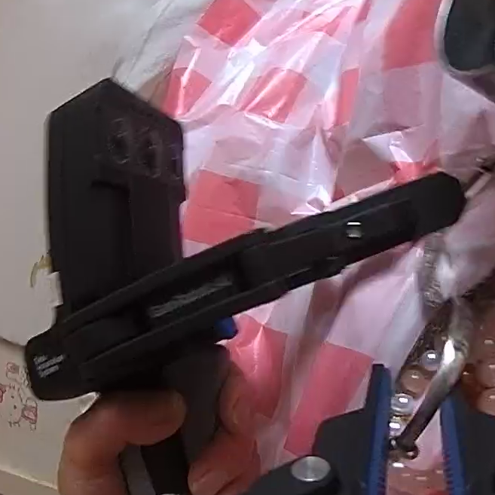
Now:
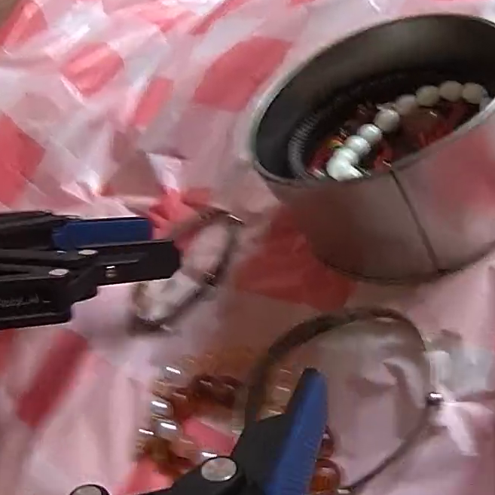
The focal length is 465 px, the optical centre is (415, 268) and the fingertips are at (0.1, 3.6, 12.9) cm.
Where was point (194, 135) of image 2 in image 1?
[406, 102]
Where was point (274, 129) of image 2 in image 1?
[472, 42]
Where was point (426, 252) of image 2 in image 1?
out of view
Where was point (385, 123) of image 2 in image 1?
out of view
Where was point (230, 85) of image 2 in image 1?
[416, 37]
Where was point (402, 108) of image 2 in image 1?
out of view
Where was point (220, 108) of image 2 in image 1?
[418, 63]
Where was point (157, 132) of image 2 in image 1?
[362, 115]
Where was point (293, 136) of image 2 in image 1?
out of view
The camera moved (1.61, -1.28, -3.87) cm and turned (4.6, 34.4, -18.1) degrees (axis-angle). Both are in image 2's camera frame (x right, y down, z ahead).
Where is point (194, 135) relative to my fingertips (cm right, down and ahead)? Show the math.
Match in image 1: (406, 102)
Lens distortion: too large to triangulate
Estimated depth ≈ 25.1 cm
Right of the camera ≈ -13.4 cm
Down from the camera ≈ -8.1 cm
From the fingertips = (right, down, depth) - fingertips = (-13.4, -8.1, 25.1) - (0.1, 3.6, 12.9) = (-13.5, -11.7, 12.2) cm
Is that point where the fingertips would close? no
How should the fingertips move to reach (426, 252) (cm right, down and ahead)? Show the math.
Match in image 1: out of view, so can't triangulate
Estimated depth ≈ 14.2 cm
Right of the camera = (x - centre x) · depth / focal length = (426 - 415) · 14.2 / 465 = 0.3 cm
Down from the camera = (y - centre y) · depth / focal length = (252 - 268) · 14.2 / 465 = -0.5 cm
From the fingertips = (right, down, depth) - fingertips = (0.3, -0.5, 14.2) - (0.1, 3.6, 12.9) = (0.2, -4.1, 1.3) cm
Is that point where the fingertips would close? no
